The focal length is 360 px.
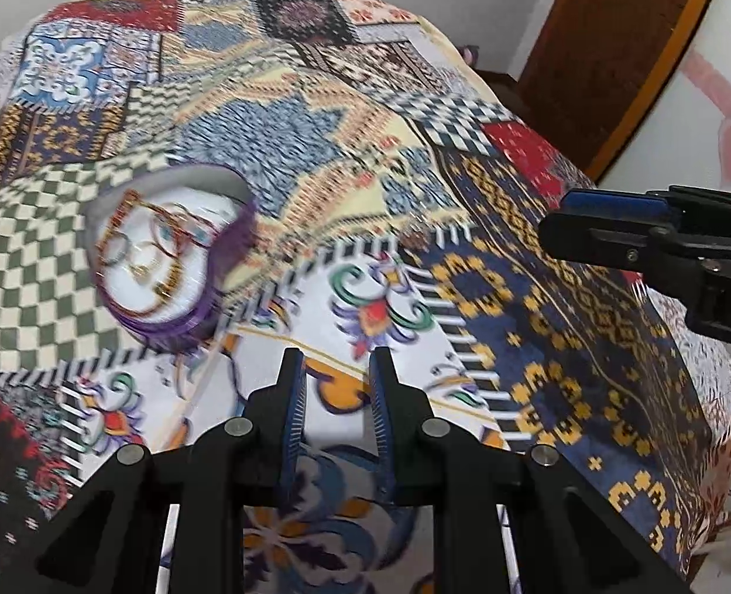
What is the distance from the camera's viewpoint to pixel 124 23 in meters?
0.333

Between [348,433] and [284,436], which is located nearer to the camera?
[284,436]

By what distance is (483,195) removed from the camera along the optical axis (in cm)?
23.8

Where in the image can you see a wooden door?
(631,9)

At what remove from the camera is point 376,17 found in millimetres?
489

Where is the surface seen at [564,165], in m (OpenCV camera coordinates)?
(0.202, -0.127, 0.304)

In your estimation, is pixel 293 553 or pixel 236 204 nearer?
pixel 293 553

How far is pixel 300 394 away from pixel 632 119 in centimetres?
127.9

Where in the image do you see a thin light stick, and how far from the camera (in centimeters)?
(196, 385), 15.6 centimeters

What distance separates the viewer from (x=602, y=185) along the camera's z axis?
1.042m

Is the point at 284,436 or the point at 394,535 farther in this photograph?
the point at 394,535

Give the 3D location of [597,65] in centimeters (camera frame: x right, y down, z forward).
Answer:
(119.1, -110.2, 123.0)

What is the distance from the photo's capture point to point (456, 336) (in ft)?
0.519

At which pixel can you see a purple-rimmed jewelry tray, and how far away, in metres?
(227, 267), 0.181 metres

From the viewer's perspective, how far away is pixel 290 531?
0.104 metres

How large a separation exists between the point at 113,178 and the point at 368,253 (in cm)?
19.0

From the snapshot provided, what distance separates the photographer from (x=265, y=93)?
0.270 metres

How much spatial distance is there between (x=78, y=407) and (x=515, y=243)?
27.3 cm

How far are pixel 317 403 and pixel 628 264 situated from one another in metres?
0.124

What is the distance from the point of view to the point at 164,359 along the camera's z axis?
161 millimetres
